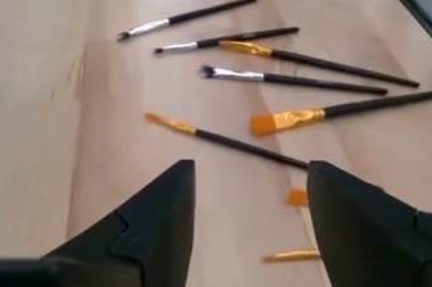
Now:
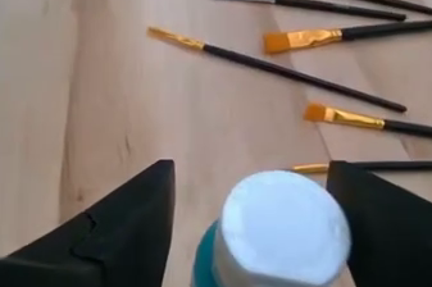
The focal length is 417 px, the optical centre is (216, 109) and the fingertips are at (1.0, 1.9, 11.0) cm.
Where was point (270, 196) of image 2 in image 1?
out of view
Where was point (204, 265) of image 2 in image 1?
out of view
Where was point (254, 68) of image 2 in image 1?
[242, 152]
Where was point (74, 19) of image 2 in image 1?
[77, 107]
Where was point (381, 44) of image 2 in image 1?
[363, 121]
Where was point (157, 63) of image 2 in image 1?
[152, 150]
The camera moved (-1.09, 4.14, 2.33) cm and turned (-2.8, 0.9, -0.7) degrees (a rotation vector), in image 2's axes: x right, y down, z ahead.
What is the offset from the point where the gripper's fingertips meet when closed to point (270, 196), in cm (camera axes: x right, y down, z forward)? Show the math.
Match in image 1: out of view, so can't triangulate
Estimated depth ≈ 8.7 cm
Right of the camera = (x - centre x) × depth / focal length = (270 - 216) × 8.7 / 417 = 1.1 cm
Down from the camera = (y - centre y) × depth / focal length = (196 - 109) × 8.7 / 417 = 1.8 cm
From the fingertips = (right, down, depth) - fingertips = (1.1, 1.8, 8.7) - (1.0, 1.9, 11.0) = (0.1, -0.1, -2.3) cm
Is that point where the fingertips would close? yes
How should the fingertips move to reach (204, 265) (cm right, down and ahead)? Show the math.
Match in image 1: out of view, so can't triangulate
Estimated depth ≈ 9.7 cm
Right of the camera = (x - centre x) × depth / focal length = (204 - 216) × 9.7 / 417 = -0.3 cm
Down from the camera = (y - centre y) × depth / focal length = (265 - 109) × 9.7 / 417 = 3.6 cm
From the fingertips = (right, down, depth) - fingertips = (-0.3, 3.6, 9.7) - (1.0, 1.9, 11.0) = (-1.3, 1.7, -1.3) cm
Is that point where the fingertips would close? maybe
